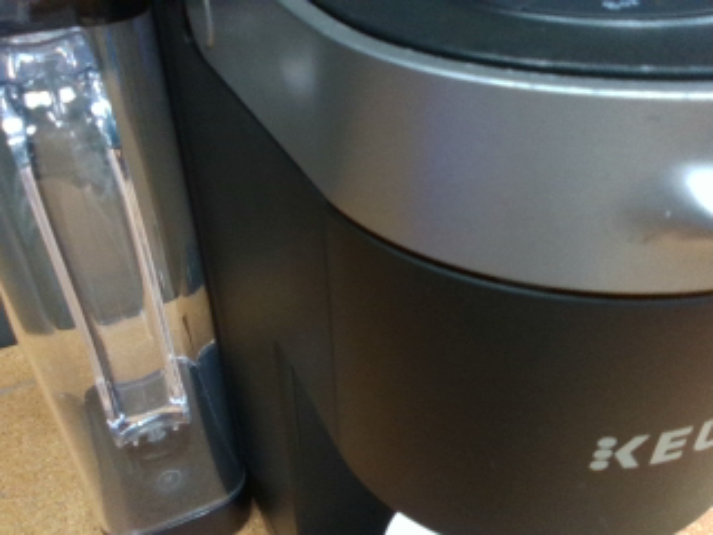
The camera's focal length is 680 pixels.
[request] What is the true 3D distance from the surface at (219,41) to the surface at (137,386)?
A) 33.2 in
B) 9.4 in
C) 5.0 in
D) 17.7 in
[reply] C
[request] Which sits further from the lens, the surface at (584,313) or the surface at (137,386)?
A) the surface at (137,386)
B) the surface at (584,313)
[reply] A
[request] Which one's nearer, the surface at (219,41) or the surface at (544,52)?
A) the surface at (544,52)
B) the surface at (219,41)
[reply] A
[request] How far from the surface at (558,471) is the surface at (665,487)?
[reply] 1.0 in
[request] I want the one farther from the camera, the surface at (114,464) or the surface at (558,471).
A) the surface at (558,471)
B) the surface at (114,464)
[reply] B
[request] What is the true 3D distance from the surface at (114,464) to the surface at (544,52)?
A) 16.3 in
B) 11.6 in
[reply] B
